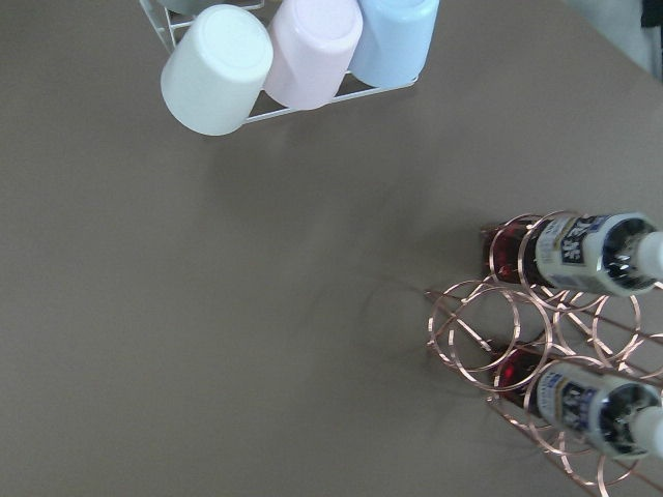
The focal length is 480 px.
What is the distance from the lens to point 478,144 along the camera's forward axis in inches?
21.23

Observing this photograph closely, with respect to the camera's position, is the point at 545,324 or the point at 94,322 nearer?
the point at 94,322

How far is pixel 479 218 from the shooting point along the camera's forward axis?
1.784 ft

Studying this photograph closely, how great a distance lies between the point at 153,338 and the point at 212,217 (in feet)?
0.437

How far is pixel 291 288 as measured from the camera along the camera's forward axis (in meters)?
0.505

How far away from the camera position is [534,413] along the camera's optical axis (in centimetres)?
47.3

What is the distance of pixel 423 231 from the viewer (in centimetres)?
53.1

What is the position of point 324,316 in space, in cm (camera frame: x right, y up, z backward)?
(-0.8, -6.9, -51.3)

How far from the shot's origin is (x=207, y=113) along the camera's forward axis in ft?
1.086

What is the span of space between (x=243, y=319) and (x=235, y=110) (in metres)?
0.235

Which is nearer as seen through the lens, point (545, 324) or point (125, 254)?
point (125, 254)

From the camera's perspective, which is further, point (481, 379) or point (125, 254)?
point (481, 379)

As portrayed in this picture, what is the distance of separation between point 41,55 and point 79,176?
11.5cm

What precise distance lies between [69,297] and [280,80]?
293 mm

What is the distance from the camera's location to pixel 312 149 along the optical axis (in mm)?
502

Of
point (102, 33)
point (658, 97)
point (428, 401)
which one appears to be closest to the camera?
point (102, 33)

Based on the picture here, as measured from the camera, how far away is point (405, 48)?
36.3cm

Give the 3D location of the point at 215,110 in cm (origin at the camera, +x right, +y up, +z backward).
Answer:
(-7.9, 9.7, -33.0)

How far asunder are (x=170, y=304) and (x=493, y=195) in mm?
369

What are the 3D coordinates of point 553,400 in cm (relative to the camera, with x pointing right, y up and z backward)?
(19.5, -13.1, -42.3)

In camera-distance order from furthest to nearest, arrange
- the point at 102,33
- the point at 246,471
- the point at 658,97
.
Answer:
the point at 658,97 → the point at 246,471 → the point at 102,33

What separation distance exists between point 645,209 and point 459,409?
33.5 centimetres

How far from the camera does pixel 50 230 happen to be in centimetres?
45.5
